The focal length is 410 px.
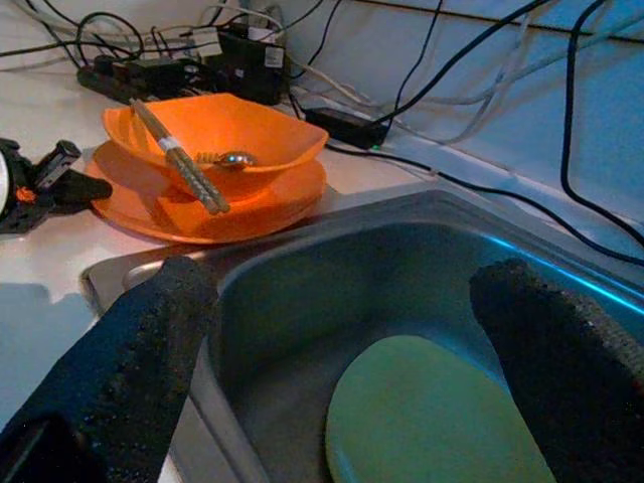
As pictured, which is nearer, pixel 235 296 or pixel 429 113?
pixel 235 296

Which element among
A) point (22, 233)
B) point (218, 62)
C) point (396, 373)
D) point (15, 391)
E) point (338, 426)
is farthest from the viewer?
point (218, 62)

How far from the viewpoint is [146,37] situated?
0.74 m

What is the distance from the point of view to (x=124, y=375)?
0.06 m

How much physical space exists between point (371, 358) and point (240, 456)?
10.73 inches

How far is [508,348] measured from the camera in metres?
0.09

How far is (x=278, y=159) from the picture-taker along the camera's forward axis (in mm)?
422

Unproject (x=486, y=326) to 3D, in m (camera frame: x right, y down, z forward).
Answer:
(0.039, 0.022, 0.095)

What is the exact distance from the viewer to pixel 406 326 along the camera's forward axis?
468mm

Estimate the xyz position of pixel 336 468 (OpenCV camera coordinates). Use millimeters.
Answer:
(12, 196, 335)

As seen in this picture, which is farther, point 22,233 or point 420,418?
point 420,418

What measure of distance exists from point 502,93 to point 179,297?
0.50 metres

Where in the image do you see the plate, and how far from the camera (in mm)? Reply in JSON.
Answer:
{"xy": [433, 424], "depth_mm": 383}

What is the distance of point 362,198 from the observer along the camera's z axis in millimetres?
453

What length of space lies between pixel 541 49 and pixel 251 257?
0.38 m

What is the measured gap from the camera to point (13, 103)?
55.7cm

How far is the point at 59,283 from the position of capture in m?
0.27

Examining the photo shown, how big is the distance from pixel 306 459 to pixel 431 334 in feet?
0.66
